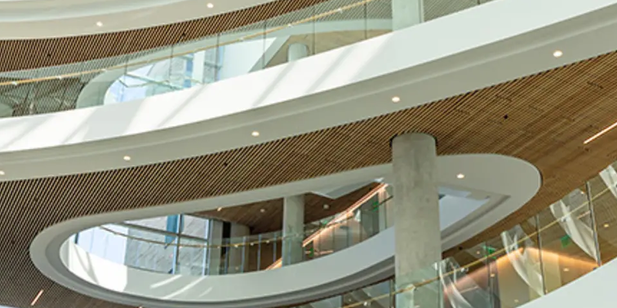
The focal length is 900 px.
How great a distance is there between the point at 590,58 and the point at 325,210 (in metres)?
10.8

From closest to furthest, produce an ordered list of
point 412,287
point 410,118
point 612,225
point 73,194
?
point 612,225
point 412,287
point 410,118
point 73,194

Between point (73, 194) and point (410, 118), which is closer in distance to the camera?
point (410, 118)

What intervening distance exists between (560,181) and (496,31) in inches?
151

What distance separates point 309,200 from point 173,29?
20.5 feet

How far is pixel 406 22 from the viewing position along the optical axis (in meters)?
9.67

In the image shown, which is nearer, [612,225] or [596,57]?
[612,225]

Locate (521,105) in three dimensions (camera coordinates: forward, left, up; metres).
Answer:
(9.93, -2.34, 0.53)

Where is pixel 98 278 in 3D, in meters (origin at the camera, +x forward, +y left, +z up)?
(15.47, 3.60, -2.14)

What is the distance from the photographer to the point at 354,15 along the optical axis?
9996 mm

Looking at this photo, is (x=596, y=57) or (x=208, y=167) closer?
(x=596, y=57)

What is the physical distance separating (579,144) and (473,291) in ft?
12.2

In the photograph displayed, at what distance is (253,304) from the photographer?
51.5ft

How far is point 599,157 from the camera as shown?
11.2 meters

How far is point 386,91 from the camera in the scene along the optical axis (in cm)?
937

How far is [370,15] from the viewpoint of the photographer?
986cm

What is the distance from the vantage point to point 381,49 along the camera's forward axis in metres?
9.36

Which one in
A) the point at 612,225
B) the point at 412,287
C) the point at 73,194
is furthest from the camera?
the point at 73,194

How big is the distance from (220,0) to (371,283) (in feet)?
16.6

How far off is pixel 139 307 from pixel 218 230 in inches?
132

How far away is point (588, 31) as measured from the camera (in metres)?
8.37

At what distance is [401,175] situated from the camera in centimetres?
1008

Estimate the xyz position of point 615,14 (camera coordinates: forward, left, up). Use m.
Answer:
(8.16, -2.77, 1.26)
